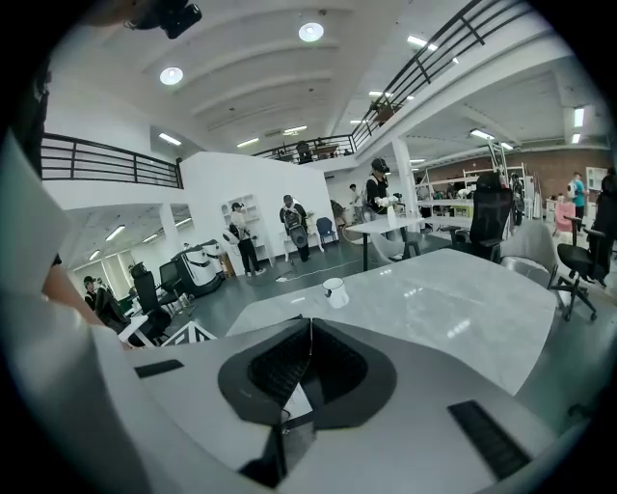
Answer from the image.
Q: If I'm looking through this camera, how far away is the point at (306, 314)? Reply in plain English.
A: 0.53 m or so.
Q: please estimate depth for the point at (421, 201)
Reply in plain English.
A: 2.92 m or so.
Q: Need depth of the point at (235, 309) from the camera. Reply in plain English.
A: Approximately 2.01 m.
